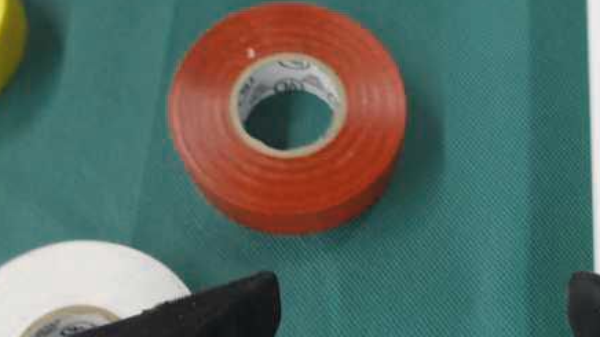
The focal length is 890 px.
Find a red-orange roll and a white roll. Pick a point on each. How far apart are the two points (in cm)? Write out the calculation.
Red-orange roll: at (359, 140), depth ~ 27.6 cm
White roll: at (69, 282), depth ~ 25.5 cm
Gap across the image ~ 9.2 cm
Depth gap = 27.6 - 25.5 = 2.1 cm
Total distance = sqrt(gap across the image**2 + depth gap**2) = sqrt(9.2**2 + 2.1**2) = 9.4 cm
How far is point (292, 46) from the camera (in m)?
0.286
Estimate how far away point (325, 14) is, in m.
0.290
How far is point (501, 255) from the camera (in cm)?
28.6
